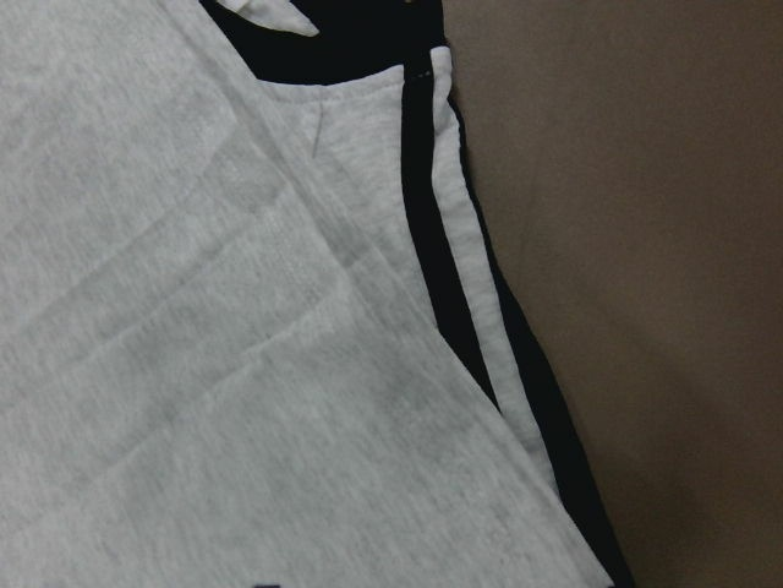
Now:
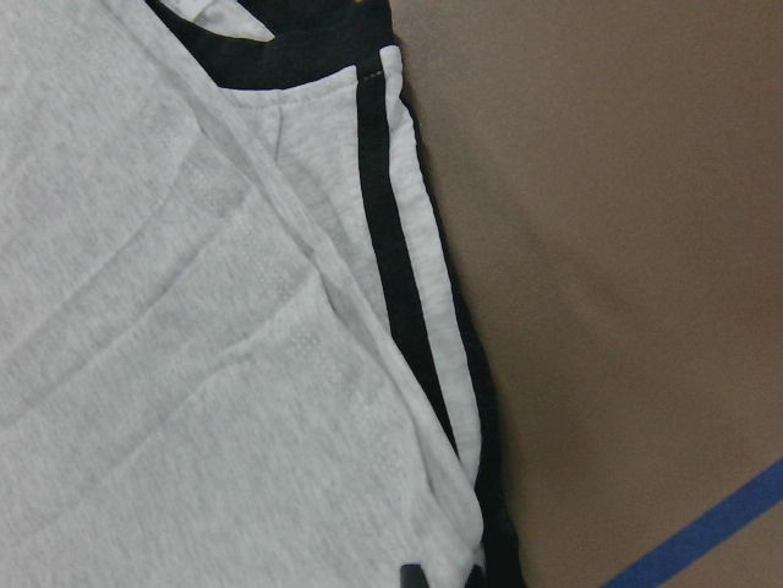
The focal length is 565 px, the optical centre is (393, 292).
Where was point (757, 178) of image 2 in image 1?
out of view
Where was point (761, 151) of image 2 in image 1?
out of view
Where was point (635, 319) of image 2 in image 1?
out of view
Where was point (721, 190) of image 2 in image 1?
out of view
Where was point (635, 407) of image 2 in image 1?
out of view
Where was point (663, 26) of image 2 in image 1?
out of view
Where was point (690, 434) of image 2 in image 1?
out of view
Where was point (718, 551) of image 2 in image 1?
out of view
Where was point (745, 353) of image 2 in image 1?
out of view
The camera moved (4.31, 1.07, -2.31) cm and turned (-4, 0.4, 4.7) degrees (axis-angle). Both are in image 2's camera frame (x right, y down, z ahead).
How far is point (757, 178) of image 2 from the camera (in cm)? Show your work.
Match in image 1: out of view, so can't triangulate
Depth by eye ≈ 18.2 cm
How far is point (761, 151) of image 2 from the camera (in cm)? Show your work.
Match in image 1: out of view, so can't triangulate
Depth by eye ≈ 18.3 cm
